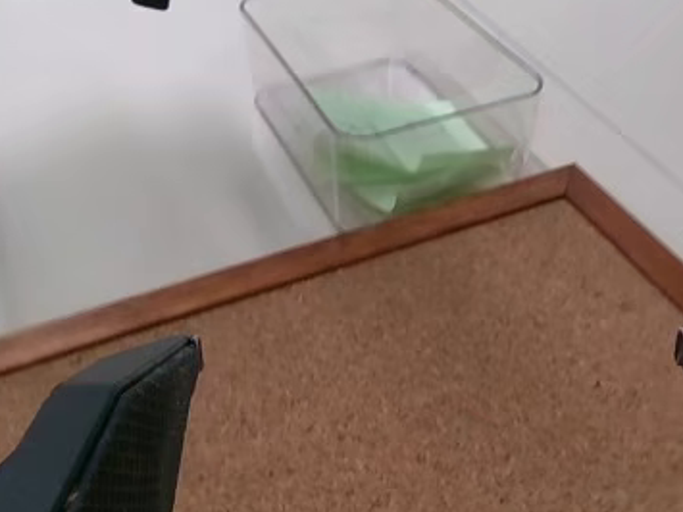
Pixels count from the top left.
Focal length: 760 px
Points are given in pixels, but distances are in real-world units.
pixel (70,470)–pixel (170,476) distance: 2.7 centimeters
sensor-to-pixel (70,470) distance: 6.5 centimeters
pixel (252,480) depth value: 23.4 centimeters
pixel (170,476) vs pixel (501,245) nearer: pixel (170,476)
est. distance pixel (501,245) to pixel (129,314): 14.9 centimeters
